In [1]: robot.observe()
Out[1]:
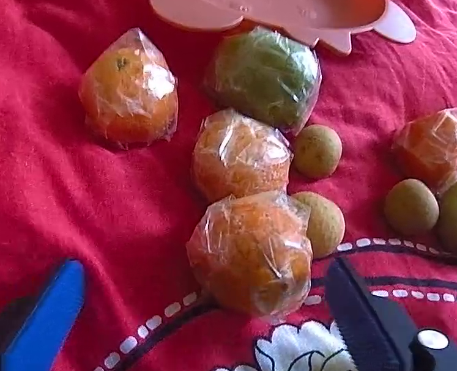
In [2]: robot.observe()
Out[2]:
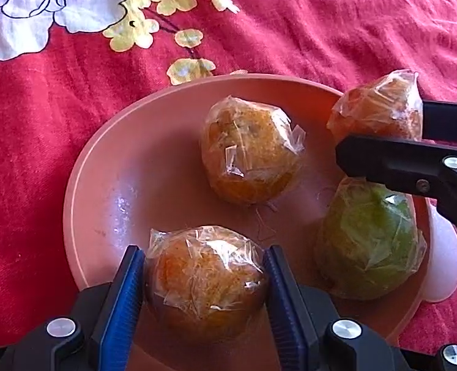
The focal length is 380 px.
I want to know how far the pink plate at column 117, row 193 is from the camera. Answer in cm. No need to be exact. 14 cm
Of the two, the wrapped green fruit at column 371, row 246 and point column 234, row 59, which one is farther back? point column 234, row 59
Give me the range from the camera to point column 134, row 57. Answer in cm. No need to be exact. 17 cm
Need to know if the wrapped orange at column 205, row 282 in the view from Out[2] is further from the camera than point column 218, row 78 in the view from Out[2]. nope
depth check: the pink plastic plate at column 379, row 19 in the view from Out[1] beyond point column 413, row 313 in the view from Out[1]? yep
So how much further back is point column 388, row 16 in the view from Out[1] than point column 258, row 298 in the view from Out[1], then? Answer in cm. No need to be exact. 8 cm
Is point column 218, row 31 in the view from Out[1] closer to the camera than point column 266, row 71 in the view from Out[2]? yep
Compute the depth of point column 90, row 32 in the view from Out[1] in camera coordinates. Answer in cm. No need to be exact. 17 cm
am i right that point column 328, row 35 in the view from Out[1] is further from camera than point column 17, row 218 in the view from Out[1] yep
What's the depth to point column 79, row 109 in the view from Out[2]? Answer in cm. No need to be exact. 16 cm
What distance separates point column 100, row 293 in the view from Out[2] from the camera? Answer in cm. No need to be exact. 9 cm
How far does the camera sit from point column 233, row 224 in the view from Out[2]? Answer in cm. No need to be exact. 15 cm
